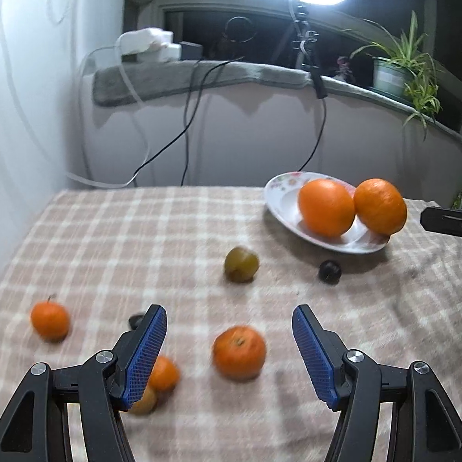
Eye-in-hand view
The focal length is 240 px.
Prompt: Treating the picture as a map oriented with south at the top, which is further south: the potted plant or the smaller mandarin at x=49, y=320?
Options: the smaller mandarin | the potted plant
Response: the potted plant

Prompt: From this camera angle, which side of the potted plant should you avoid searching to find the smaller mandarin at x=49, y=320: right or left?
Options: left | right
Response: right

Prompt: If the arm must approach the greenish plum from the side without crossing over the potted plant in the image, should it come from the left or right?
Options: right | left
Response: left

Prompt: Would the greenish plum need a longer hook than the potted plant to pull it in to the camera?
Options: yes | no
Response: no

Prompt: To put a marker next to the greenish plum on the side farthest from the smaller mandarin at x=49, y=320, should it go on the left or right of the greenish plum in the photo?
Options: left | right
Response: right

Prompt: A robot reported the smaller mandarin at x=49, y=320 as the less distant object compared with the potted plant. Was that report accurate?
Options: no | yes
Response: yes

